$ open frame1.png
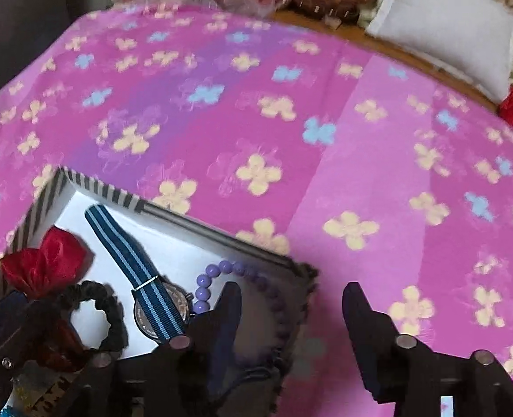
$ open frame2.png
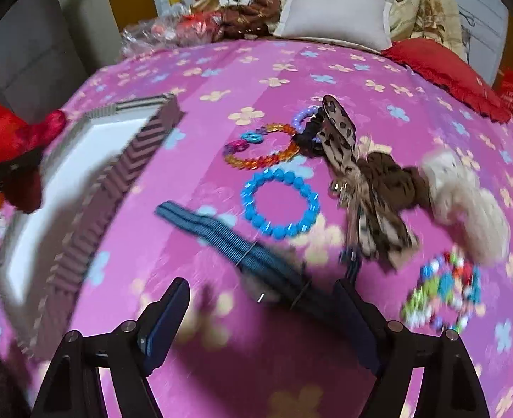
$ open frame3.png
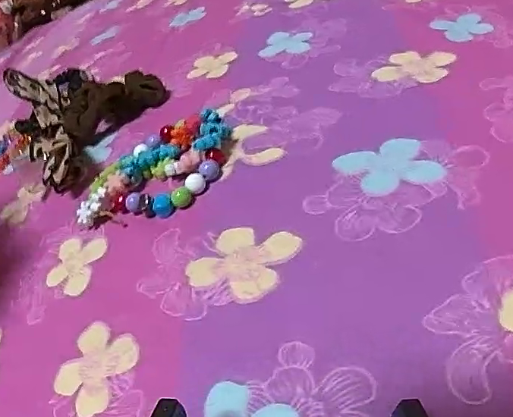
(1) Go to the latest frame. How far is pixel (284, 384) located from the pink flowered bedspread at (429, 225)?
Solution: ~7.6 centimeters
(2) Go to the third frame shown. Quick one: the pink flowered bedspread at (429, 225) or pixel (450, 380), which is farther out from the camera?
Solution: The pink flowered bedspread at (429, 225) is further away.
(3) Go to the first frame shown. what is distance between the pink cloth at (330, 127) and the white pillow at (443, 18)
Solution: It comes to 53.8 centimeters.
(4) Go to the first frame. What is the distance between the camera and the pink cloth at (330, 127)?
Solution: It's roughly 26.9 centimeters from the lens.
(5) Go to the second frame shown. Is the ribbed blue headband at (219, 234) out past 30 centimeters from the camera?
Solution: no
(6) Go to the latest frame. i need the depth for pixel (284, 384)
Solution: The depth is 13.7 centimeters.
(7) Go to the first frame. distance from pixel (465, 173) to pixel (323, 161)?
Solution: Close to 18.5 centimeters.
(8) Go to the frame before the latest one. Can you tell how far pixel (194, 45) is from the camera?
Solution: That's 56.6 centimeters.
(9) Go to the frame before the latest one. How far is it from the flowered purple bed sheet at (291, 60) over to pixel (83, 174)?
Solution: I get 40.8 centimeters.
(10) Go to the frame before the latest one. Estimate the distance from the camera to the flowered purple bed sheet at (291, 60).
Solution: The flowered purple bed sheet at (291, 60) sits about 35.5 centimeters away.
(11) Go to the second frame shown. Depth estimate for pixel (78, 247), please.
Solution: Roughly 14.3 centimeters from the viewpoint.
